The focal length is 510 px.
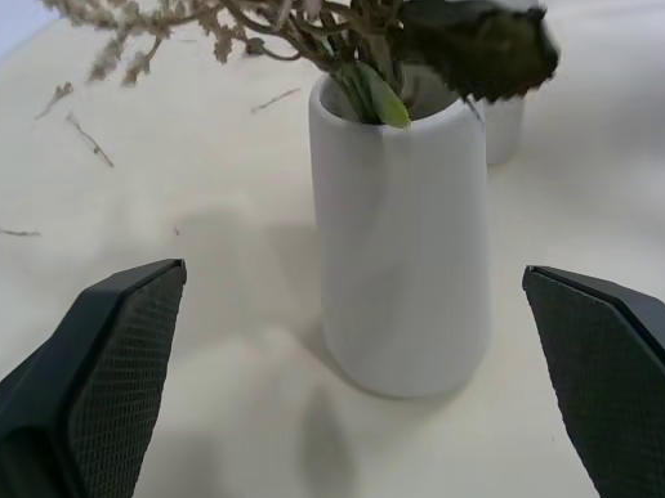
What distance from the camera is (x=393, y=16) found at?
0.12m

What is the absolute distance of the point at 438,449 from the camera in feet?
0.69

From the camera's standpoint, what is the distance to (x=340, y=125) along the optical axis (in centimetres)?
15.7

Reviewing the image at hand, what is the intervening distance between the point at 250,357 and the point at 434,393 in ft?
0.31

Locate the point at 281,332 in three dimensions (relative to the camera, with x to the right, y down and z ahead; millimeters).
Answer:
(-27, 44, 267)

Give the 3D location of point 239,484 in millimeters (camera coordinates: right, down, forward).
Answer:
(-40, 101, 215)

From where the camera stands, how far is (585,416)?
82mm

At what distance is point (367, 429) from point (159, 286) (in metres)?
0.16

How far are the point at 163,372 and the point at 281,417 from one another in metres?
0.16

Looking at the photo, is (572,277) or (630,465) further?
(572,277)

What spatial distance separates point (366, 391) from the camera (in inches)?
9.28

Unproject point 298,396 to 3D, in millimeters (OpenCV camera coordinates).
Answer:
(-16, 70, 240)

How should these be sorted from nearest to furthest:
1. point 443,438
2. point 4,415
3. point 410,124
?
point 4,415, point 410,124, point 443,438

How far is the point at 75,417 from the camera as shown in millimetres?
59

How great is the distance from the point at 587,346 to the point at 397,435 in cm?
15.2

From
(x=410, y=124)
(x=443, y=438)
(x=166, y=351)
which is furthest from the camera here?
(x=443, y=438)

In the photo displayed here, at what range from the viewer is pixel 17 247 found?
0.35m

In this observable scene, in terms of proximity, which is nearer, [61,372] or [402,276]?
[61,372]

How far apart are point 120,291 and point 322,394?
17.6 centimetres

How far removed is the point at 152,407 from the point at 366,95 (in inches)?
4.23

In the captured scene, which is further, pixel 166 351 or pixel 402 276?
pixel 402 276

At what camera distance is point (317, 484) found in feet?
0.69

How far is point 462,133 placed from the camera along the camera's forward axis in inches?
6.28
